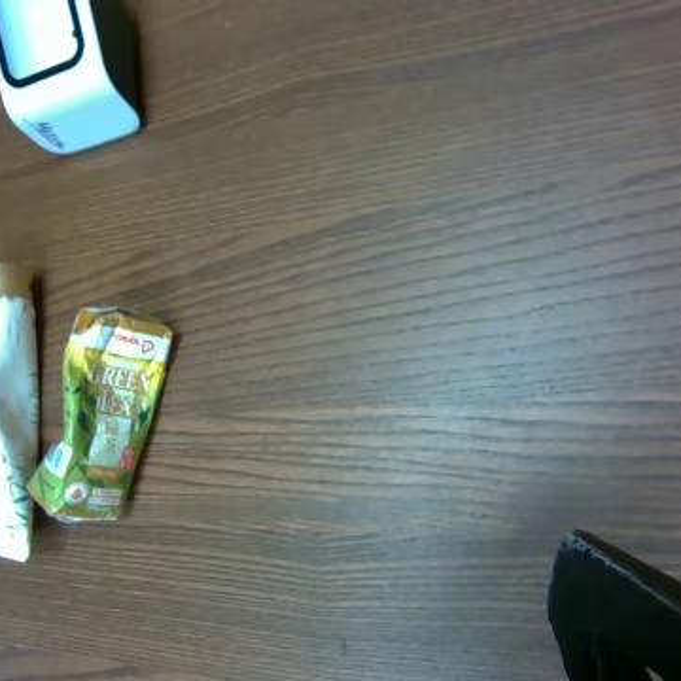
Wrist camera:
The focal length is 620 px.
How far am I from the green sachet, measured at the fingertips (m)? Answer: 0.310 m
